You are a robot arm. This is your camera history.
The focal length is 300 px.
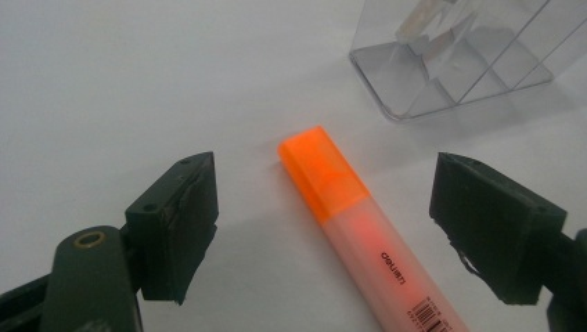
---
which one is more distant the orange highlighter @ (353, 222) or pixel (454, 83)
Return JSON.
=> {"answer": "pixel (454, 83)"}
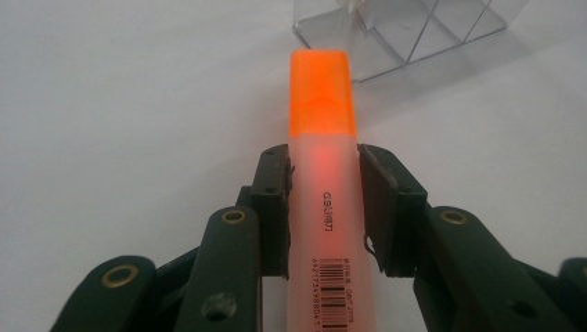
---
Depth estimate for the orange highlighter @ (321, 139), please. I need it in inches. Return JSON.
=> {"answer_in": 3.5}
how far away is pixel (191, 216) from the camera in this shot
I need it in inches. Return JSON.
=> {"answer_in": 4.8}
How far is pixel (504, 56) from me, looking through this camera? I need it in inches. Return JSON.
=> {"answer_in": 6.9}
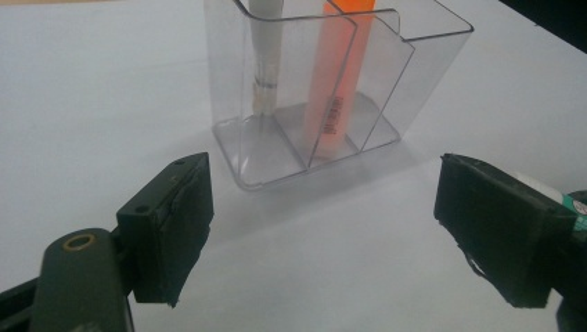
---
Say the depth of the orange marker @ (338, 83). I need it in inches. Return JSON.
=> {"answer_in": 5.3}
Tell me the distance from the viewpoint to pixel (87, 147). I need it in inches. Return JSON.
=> {"answer_in": 6.8}
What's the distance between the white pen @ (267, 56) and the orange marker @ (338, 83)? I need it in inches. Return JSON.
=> {"answer_in": 1.6}
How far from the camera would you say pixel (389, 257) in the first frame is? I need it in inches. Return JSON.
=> {"answer_in": 4.4}
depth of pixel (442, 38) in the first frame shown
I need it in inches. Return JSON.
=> {"answer_in": 4.7}
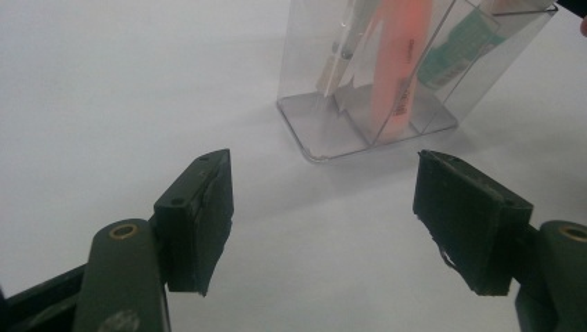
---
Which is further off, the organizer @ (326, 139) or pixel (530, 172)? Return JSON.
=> {"answer": "pixel (530, 172)"}
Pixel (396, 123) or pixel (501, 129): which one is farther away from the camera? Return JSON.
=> {"answer": "pixel (501, 129)"}
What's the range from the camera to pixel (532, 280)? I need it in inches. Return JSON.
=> {"answer_in": 2.5}
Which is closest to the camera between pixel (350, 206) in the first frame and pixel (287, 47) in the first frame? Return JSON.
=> {"answer": "pixel (350, 206) in the first frame"}
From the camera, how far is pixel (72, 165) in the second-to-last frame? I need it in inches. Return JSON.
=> {"answer_in": 6.4}
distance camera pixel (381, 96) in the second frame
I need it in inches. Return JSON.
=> {"answer_in": 6.1}
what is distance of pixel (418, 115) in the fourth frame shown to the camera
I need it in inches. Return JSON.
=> {"answer_in": 7.1}
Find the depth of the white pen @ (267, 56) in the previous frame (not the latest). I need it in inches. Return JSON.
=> {"answer_in": 4.2}
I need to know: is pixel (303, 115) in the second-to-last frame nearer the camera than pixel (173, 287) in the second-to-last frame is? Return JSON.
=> {"answer": false}
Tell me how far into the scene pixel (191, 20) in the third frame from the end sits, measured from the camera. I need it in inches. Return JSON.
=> {"answer_in": 7.1}
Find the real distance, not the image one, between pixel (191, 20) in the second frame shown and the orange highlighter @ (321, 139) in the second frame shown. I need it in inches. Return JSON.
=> {"answer_in": 5.5}
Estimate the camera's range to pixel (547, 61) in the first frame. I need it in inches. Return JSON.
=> {"answer_in": 6.4}
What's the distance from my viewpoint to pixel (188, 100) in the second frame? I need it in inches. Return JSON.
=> {"answer_in": 5.9}
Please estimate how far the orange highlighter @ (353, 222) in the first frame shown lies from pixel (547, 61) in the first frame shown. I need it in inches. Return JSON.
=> {"answer_in": 5.8}
